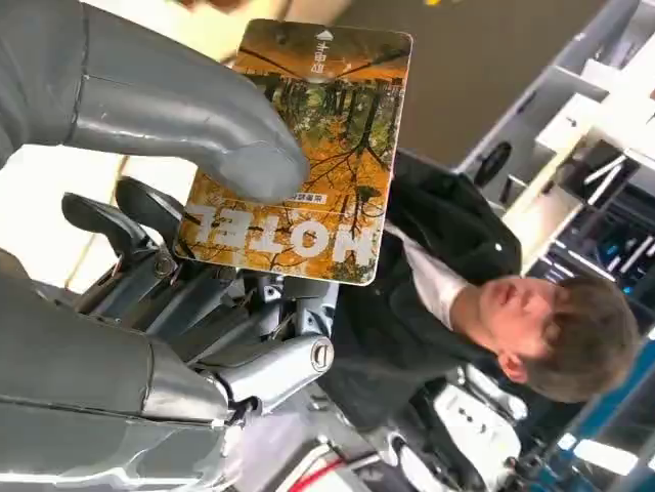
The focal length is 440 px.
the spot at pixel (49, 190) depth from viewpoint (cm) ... 35
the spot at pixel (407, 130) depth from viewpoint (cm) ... 34
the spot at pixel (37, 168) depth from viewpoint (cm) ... 33
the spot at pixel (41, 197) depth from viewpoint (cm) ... 35
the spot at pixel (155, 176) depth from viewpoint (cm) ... 44
